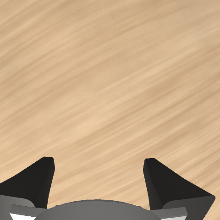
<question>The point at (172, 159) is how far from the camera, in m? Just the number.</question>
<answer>0.153</answer>
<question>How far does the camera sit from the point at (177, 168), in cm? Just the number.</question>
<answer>15.7</answer>
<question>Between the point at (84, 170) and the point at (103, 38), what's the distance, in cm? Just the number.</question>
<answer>9.6</answer>
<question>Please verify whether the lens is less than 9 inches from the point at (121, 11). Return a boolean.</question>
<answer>True</answer>
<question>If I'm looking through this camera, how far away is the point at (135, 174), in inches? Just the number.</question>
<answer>6.0</answer>
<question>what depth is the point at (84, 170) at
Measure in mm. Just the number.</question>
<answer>144</answer>
